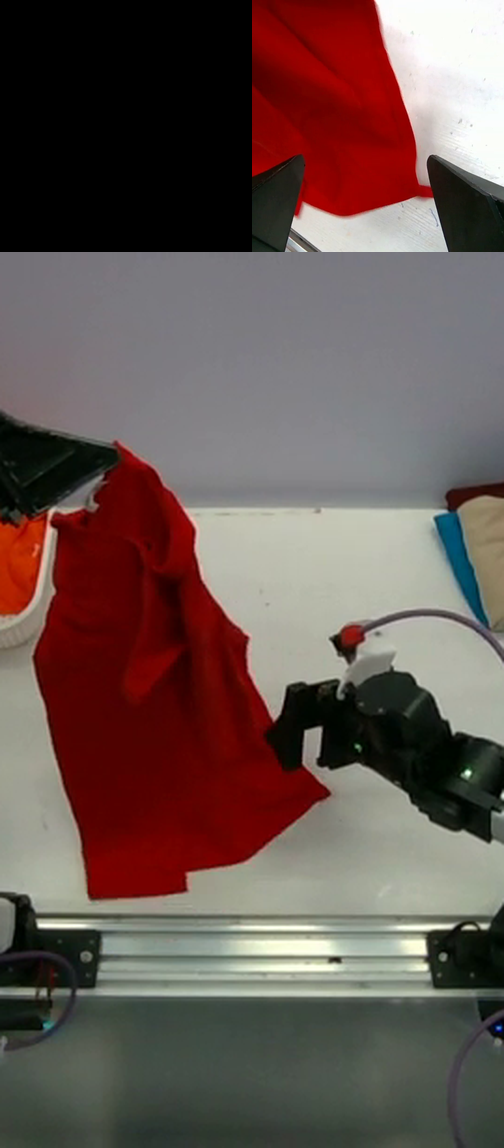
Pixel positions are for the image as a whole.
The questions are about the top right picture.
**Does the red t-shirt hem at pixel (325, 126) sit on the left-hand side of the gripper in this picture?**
Yes

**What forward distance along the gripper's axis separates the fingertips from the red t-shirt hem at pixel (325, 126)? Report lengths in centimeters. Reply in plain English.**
13.2 cm more.

